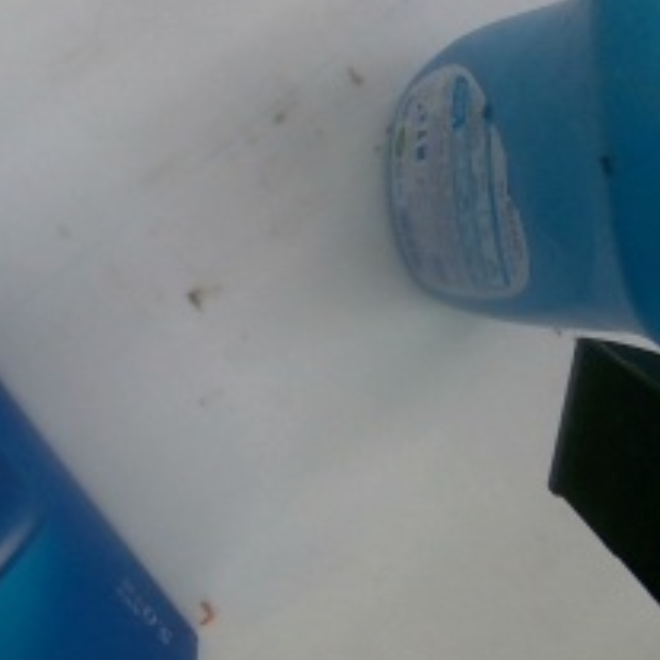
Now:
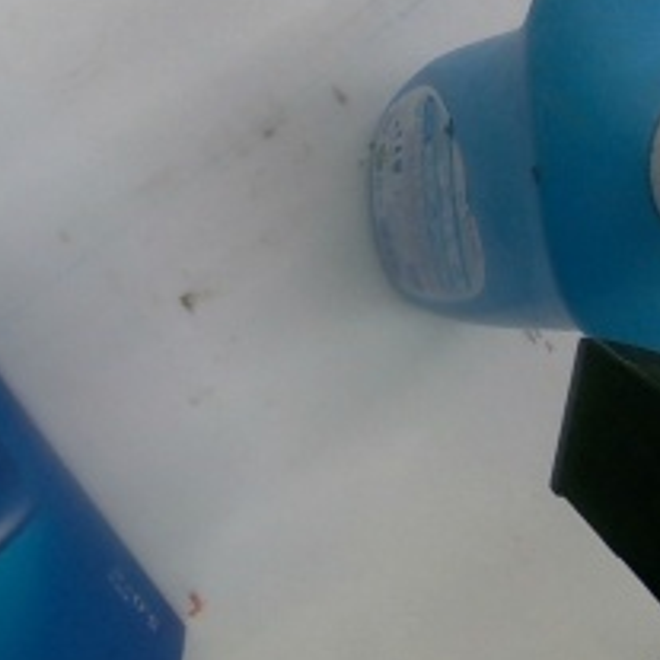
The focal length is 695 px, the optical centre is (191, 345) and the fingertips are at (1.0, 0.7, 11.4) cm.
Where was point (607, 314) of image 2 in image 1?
out of view
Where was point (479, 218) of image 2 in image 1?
[524, 210]
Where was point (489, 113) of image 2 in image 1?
[539, 95]
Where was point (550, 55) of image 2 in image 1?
[625, 30]
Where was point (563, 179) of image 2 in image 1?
[641, 169]
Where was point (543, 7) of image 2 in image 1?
out of view
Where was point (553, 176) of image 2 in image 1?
[628, 167]
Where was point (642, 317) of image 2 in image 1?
out of view
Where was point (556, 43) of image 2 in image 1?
[632, 15]
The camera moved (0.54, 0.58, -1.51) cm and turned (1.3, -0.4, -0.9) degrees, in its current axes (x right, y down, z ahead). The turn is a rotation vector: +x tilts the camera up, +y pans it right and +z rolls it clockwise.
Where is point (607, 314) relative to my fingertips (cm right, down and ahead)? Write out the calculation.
In image 1: out of view, so can't triangulate
Depth by eye ≈ 13.0 cm
Right of the camera = (x - centre x) * depth / focal length = (607 - 191) * 13.0 / 695 = 7.8 cm
Down from the camera = (y - centre y) * depth / focal length = (314 - 345) * 13.0 / 695 = -0.6 cm
Offset = (right, down, depth) - fingertips = (7.8, -0.6, 13.0) - (1.0, 0.7, 11.4) = (6.8, -1.3, 1.6) cm
Is that point where the fingertips would close? no
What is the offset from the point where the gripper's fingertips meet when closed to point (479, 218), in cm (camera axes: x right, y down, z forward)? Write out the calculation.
In image 1: (524, 210)
Lens distortion: small
Without the rotation = (524, 210) rotated by (-1.3, 0.4, 0.9) degrees = (531, 231)
Disparity in x = 531 - 479 = 52 px
Pixels from centre = 531 - 191 = 340 px
Depth = (focal length * move right - pixels from centre * move ahead) / disparity = (695 * 0.54 - 340 * (-1.51)) / 52 = (375.3 - (-513.4)) / 52 = 888.7 / 52 = 17.1 cm
Right of the camera = (x - centre x) * depth / focal length = (479 - 191) * 17.1 / 695 = 7.1 cm
Down from the camera = (y - centre y) * depth / focal length = (218 - 345) * 17.1 / 695 = -3.1 cm
Offset = (right, down, depth) - fingertips = (7.1, -3.1, 17.1) - (1.0, 0.7, 11.4) = (6.1, -3.8, 5.7) cm
Is that point where the fingertips would close? no
